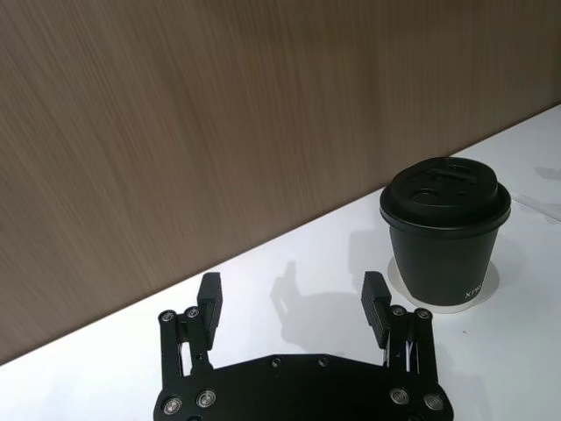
the cup at (448, 237) behind the spot at (191, 321) (depth): 3.0 in
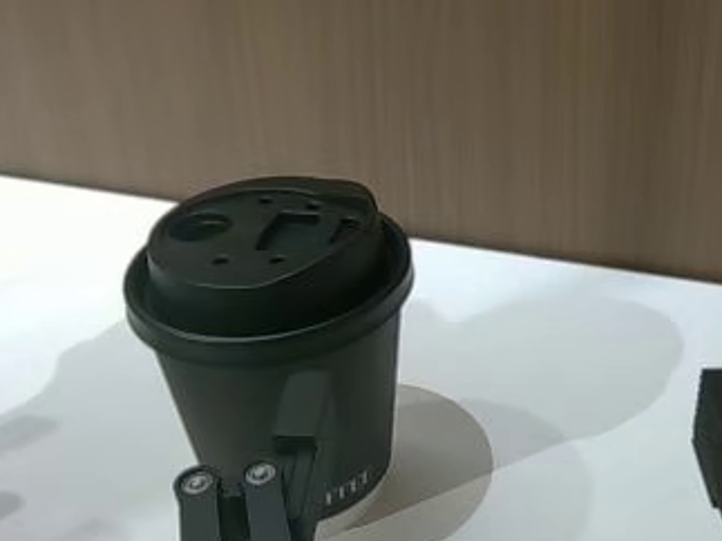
the spot at (483, 226) behind the spot at (166, 296) (depth): 8.0 in
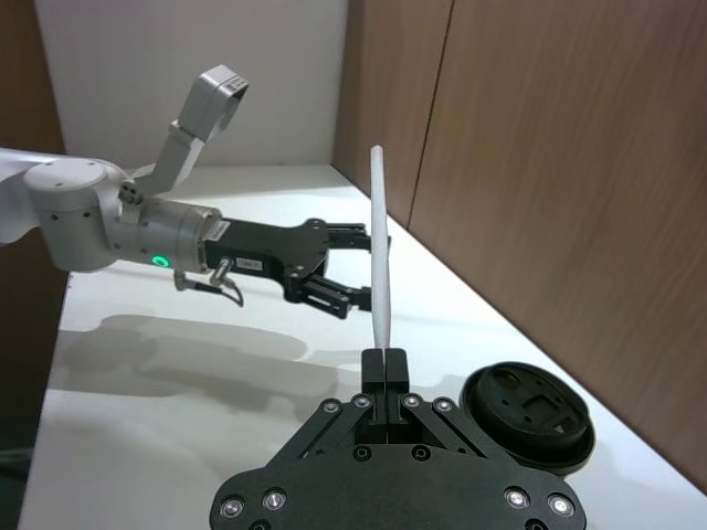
the black lidded cup at (528, 414) behind the long white straw at (381, 254) (depth): 3.1 in
